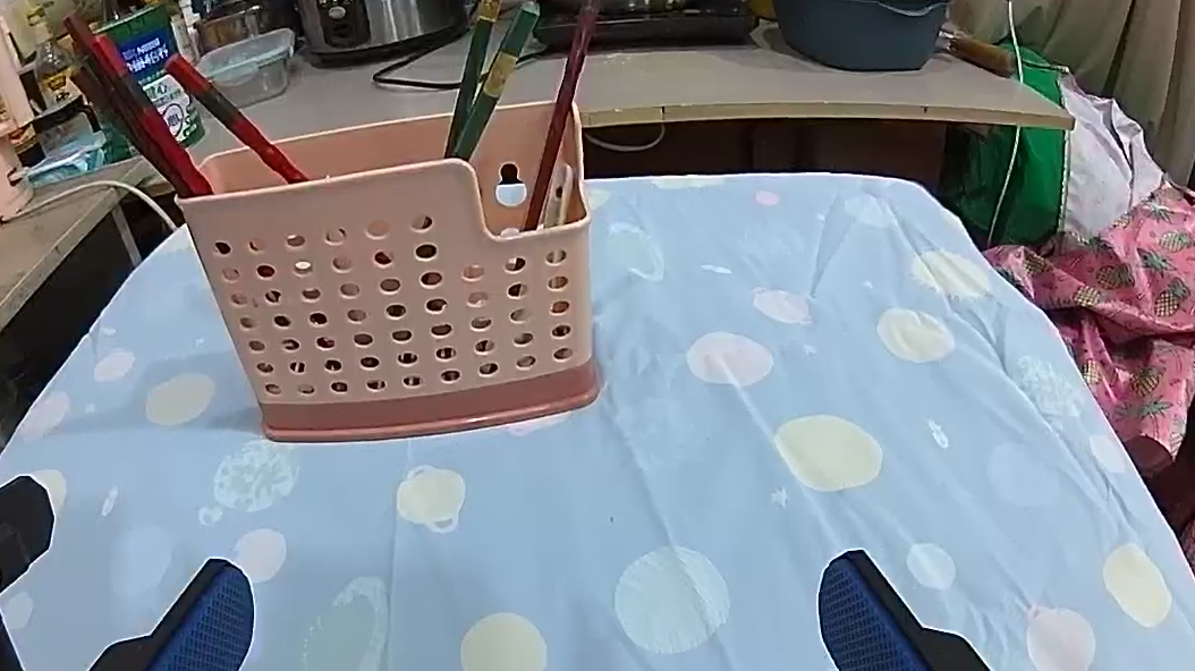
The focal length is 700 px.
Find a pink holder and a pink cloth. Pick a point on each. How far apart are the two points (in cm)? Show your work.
Pink holder: at (373, 296), depth ~ 31.0 cm
Pink cloth: at (1135, 296), depth ~ 63.6 cm
Gap across the image ~ 82.0 cm
Depth gap = 63.6 - 31.0 = 32.6 cm
Distance = sqrt(gap across the image**2 + depth gap**2) = sqrt(82.0**2 + 32.6**2) = 88.2 cm
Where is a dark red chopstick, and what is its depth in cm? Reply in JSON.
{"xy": [178, 65], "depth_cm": 23.3}
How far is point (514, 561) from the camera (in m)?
0.293
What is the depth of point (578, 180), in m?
0.330
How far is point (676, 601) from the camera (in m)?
0.269
